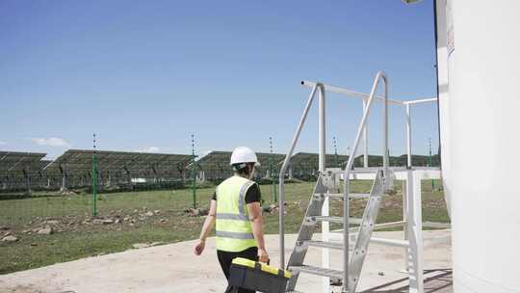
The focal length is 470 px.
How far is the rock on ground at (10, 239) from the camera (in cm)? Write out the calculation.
Edge pixels: (0, 239), (18, 239)
Physical size ≈ 44.4 cm
Apparent size = 18 − 0 = 18 px
Depth = focal length × physical size / apparent size = 470 × 44.4 / 18 = 1159.3 cm
